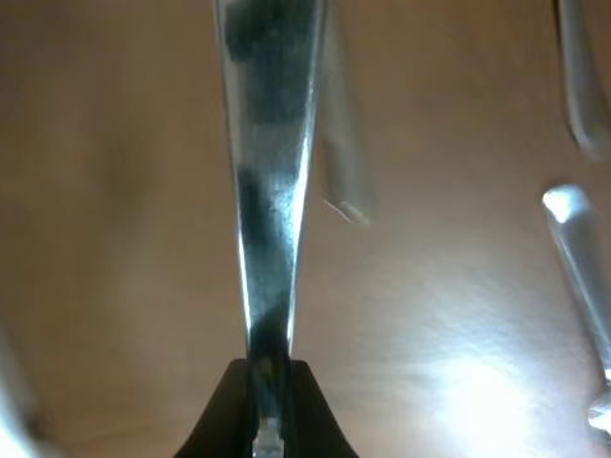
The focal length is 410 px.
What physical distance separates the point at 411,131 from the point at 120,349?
193 mm

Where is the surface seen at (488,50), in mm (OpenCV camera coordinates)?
(85, -83, 200)

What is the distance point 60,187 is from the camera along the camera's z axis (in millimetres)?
197

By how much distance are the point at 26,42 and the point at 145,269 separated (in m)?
0.122

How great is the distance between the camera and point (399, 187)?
0.696 feet

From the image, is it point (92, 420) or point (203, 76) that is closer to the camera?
point (203, 76)

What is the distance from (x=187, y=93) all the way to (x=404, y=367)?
186 mm

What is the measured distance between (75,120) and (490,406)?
27.4 centimetres

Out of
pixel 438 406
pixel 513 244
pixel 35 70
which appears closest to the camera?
pixel 35 70

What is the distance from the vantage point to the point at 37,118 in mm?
188

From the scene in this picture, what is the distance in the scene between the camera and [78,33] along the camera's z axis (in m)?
0.181

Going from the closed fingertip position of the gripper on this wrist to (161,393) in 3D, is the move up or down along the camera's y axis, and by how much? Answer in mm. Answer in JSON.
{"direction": "down", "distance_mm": 60}

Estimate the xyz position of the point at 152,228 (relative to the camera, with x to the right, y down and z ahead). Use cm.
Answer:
(-7.9, 0.0, 20.6)

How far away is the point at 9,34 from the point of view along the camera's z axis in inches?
7.00

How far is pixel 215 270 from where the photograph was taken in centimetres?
21.4

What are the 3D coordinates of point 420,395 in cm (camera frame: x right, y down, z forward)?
(6.5, 9.5, 24.3)

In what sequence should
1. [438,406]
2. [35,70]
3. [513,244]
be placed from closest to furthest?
[35,70]
[513,244]
[438,406]

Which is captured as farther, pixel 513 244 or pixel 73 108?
pixel 513 244

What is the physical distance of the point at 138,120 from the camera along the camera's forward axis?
0.632 feet

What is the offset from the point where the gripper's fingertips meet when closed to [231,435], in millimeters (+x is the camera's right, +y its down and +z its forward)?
(-2, -3, -33)

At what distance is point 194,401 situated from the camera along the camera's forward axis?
0.233 m

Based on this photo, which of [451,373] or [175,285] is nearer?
[175,285]

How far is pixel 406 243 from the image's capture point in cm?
22.0

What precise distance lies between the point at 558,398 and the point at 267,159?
0.248m

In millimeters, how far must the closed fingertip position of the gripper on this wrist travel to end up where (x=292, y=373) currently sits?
14

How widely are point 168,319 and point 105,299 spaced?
0.118 feet

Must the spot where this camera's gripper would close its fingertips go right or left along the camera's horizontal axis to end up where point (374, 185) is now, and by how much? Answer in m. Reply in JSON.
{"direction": "right", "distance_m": 0.044}
